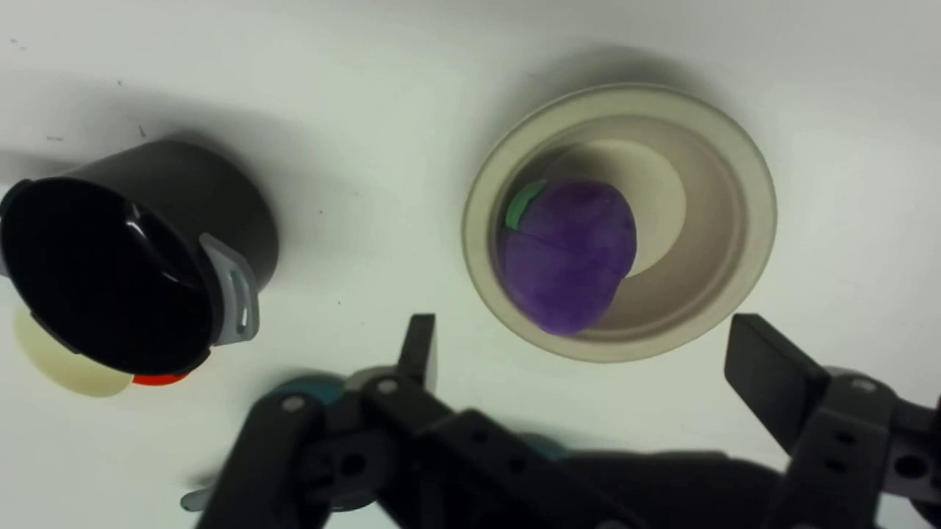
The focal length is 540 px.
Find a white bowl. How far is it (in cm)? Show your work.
Position in the image: (635, 137)
Edges: (477, 288), (760, 156)
Apparent span = √((760 - 477)² + (288 - 156)²) = 312 px
Real span ≈ 15.7 cm
Depth = focal length × real span / apparent span = 540 × 15.7 / 312 = 27.2 cm
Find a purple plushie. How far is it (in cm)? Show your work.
Position in the image: (570, 252)
Edges: (570, 181), (570, 333)
Apparent span = 333 - 181 = 152 px
Real span ≈ 7.6 cm
Depth = focal length × real span / apparent span = 540 × 7.6 / 152 = 27.0 cm
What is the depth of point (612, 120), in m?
0.260
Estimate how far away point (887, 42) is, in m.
0.258
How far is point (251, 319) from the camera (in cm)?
27.1
